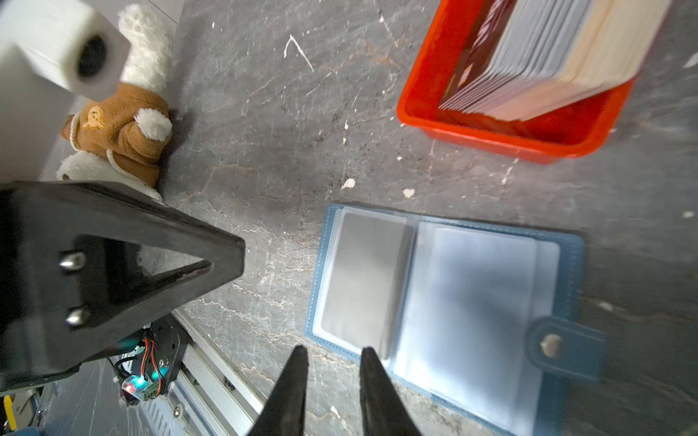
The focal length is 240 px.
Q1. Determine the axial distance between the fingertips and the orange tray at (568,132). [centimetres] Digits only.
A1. 8.0

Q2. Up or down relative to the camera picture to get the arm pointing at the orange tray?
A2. up

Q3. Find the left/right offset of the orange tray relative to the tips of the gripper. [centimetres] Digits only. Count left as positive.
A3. -13.3

